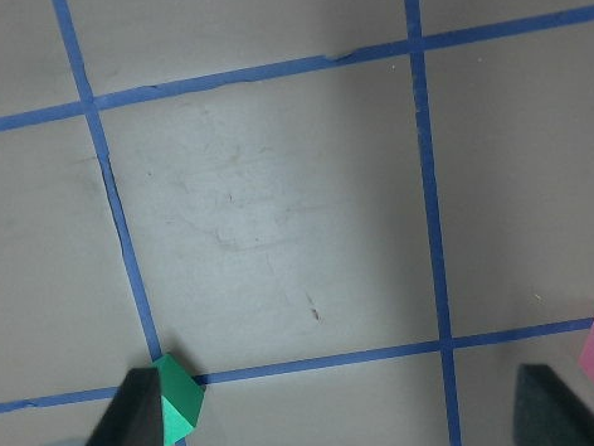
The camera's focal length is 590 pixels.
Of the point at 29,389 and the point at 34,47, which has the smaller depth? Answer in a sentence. That's the point at 34,47.
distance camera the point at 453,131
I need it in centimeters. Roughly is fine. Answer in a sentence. It's about 43 cm away.
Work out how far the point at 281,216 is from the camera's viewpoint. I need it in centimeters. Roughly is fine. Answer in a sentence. The camera is 45 cm from the point at 281,216.
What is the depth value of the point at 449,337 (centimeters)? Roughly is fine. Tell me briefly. Roughly 48 cm.
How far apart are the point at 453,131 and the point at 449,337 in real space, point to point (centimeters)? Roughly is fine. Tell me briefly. About 17 cm.
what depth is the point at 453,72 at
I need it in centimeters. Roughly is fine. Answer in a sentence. The point at 453,72 sits about 42 cm away.
